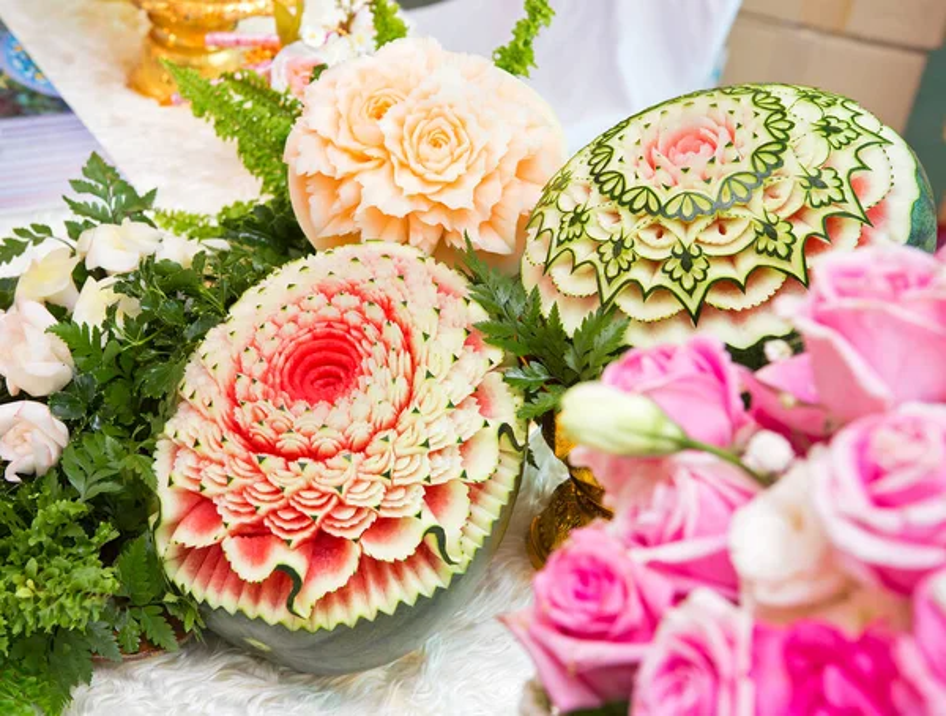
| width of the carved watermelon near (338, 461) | 21.0 cm |
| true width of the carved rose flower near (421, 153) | 19.5 cm |
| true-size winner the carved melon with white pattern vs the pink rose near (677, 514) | the carved melon with white pattern |
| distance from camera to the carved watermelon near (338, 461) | 85.3 cm |
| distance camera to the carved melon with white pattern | 87.7 cm |
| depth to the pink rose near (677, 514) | 59.3 cm |
